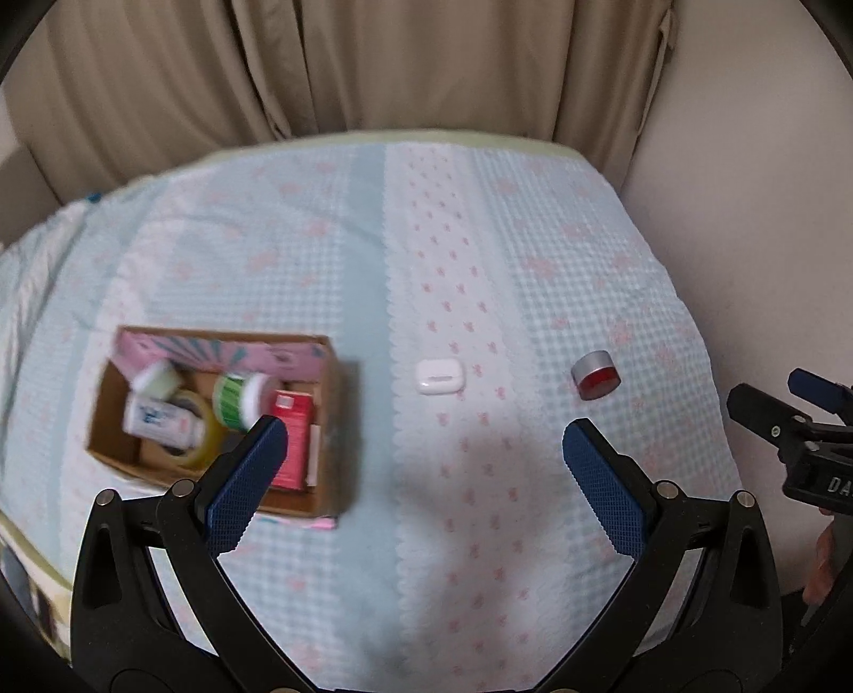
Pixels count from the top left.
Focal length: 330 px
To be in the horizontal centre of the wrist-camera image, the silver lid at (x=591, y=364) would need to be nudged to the left.
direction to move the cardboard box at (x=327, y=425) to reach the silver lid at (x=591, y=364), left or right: right
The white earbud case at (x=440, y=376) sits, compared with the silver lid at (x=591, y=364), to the left in the photo.
